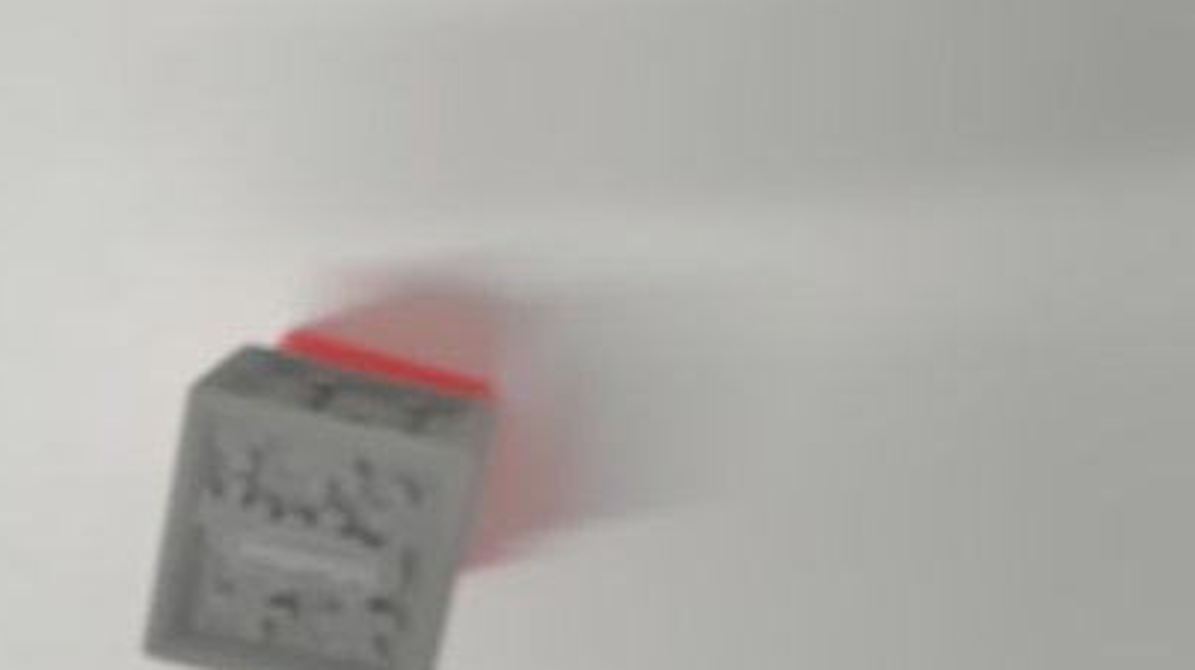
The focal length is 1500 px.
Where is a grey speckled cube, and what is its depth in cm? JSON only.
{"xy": [324, 511], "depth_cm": 27.8}
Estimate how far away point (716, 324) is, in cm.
37.2
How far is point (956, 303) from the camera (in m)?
0.370
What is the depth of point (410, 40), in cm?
35.7
